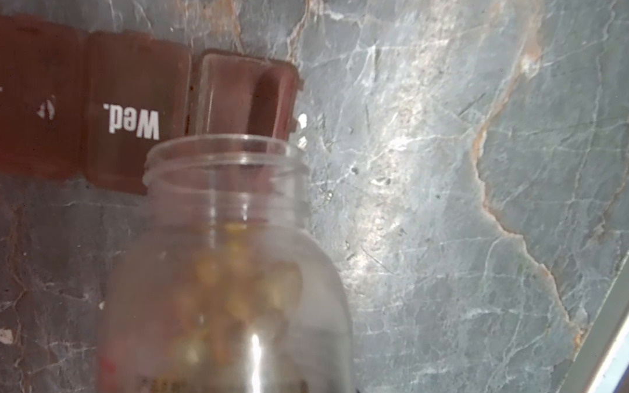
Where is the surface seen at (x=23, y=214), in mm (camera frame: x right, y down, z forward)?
(-102, 6, 120)

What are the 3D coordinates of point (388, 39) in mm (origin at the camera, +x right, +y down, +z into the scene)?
(21, -44, 125)

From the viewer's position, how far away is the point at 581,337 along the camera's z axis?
0.168m

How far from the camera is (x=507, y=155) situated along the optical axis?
142 millimetres

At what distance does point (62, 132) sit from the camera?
93 mm

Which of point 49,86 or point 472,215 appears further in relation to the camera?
point 472,215

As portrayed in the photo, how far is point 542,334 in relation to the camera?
0.166 metres

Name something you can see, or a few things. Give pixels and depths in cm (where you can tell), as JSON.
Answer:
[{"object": "brown pill organizer", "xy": [32, 108], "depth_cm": 9.0}, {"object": "yellowish pills", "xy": [238, 288]}, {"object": "tabletop", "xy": [456, 139], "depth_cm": 13.8}]

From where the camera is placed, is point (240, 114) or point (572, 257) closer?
point (240, 114)

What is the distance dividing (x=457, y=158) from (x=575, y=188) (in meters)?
0.040

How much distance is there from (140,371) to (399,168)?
102 mm

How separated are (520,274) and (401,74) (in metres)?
0.079

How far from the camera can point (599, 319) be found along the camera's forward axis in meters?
0.167

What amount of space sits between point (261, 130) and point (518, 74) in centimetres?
8.1

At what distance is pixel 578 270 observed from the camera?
16.0 centimetres

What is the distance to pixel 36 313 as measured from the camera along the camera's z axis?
131mm

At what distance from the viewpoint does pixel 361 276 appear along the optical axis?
148 millimetres
